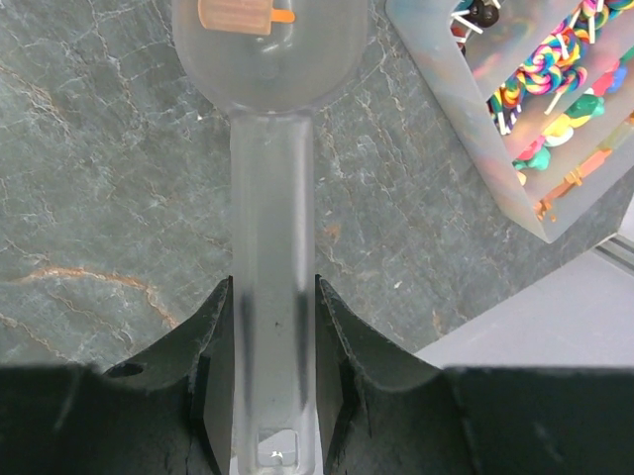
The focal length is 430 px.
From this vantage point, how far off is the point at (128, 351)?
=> Somewhere near 0.321 meters.
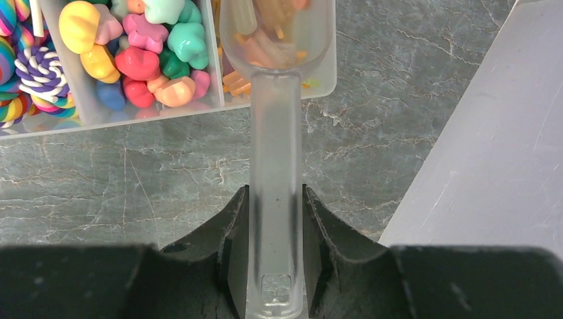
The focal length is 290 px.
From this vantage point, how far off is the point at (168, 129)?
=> Somewhere near 0.211 meters.
